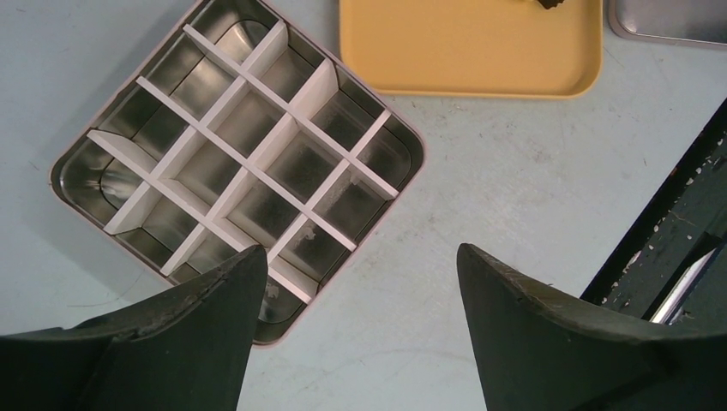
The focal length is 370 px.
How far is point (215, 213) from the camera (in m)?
0.24
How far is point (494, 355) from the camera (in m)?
0.11
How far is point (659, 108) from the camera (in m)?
0.33
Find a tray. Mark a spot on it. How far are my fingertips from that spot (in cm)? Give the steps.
Where the fingertips would meet: at (360, 250), depth ~ 14.9 cm
Tray: at (463, 47), depth ~ 30.8 cm
Ahead = object depth - fingertip depth = 30.8 - 14.9 = 15.9 cm
Right of the fingertips ~ 8.4 cm
Down from the fingertips ~ -15.1 cm
Straight-line distance = sqrt(ahead**2 + right**2 + down**2) = sqrt(15.9**2 + 8.4**2 + (-15.1)**2) = 23.5 cm
